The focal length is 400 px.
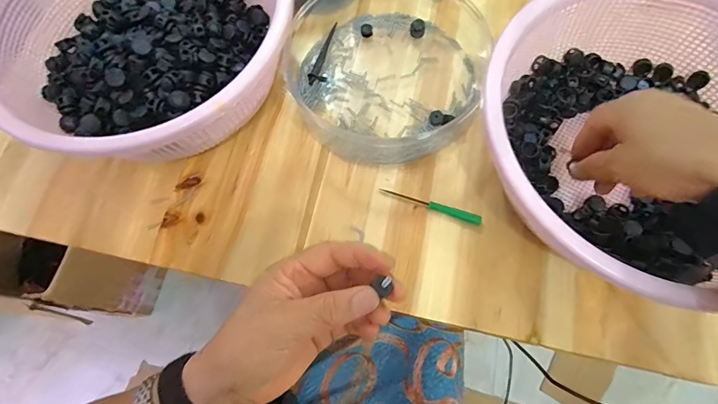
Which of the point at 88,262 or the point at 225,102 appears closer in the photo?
the point at 225,102

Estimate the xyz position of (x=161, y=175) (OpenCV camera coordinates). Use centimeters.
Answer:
(-19.8, -2.6, 40.1)

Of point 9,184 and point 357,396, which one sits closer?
point 9,184

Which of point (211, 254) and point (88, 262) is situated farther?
point (88, 262)

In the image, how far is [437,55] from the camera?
1.443ft

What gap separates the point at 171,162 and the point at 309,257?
0.725 ft

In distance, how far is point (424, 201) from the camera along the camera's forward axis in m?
0.38

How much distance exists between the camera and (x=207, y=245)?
377 mm

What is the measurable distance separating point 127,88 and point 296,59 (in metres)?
0.17

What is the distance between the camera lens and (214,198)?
0.39 meters

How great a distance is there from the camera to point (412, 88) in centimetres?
42.4

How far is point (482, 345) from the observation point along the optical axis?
3.510ft

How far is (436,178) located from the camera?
1.271 ft

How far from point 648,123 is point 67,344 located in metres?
1.35

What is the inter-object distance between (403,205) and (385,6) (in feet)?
0.83

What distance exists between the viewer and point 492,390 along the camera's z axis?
1.03 metres

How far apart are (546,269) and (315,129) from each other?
262mm

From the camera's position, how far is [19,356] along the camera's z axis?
1.08 meters

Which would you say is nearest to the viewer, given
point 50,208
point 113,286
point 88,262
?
point 50,208

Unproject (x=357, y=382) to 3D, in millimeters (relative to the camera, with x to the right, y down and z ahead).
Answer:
(-2, 259, 568)

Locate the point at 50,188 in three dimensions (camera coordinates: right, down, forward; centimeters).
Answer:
(-31.2, -1.4, 40.4)

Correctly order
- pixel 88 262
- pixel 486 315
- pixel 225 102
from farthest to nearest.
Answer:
pixel 88 262
pixel 486 315
pixel 225 102

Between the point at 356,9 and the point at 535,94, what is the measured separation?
225 millimetres
